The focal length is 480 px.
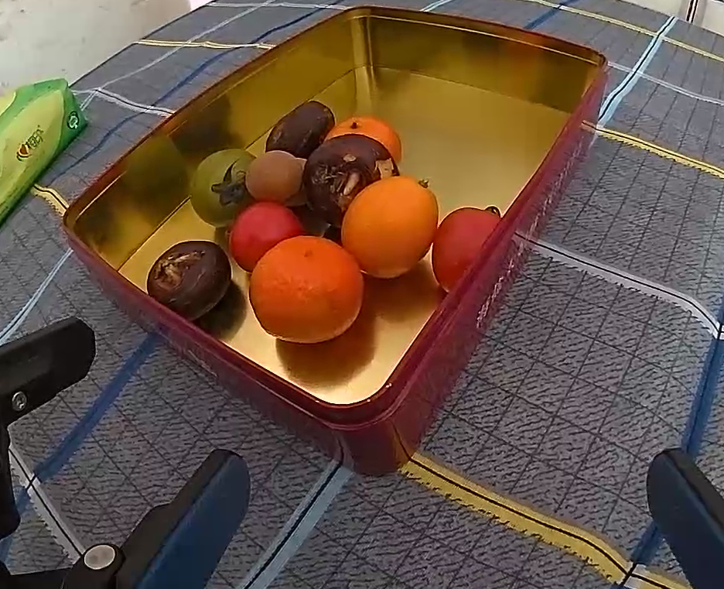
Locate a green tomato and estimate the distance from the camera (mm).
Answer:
(218, 186), 205 mm

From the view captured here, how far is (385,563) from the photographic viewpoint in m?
0.13

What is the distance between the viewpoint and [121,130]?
0.33 meters

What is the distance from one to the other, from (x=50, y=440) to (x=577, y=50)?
0.33 metres

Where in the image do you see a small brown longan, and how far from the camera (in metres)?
(276, 177), 0.196 metres

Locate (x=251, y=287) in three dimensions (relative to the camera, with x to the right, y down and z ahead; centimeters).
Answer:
(-4.1, -0.3, 17.2)

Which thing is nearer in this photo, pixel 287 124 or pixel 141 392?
pixel 141 392

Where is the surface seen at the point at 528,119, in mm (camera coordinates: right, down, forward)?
(95, -105, 255)

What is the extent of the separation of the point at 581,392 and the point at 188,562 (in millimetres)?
137

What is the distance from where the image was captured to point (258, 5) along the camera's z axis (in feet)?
1.56

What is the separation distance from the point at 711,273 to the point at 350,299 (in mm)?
161

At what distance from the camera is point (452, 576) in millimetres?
122

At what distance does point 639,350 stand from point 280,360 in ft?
0.46

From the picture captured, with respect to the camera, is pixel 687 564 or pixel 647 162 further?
pixel 647 162

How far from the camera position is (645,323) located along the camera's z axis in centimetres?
16.4

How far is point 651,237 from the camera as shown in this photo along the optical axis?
19.0 centimetres

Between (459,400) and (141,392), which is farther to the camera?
(141,392)

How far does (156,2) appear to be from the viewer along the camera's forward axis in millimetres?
899

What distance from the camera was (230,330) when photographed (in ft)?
0.63

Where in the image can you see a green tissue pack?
[8, 154]
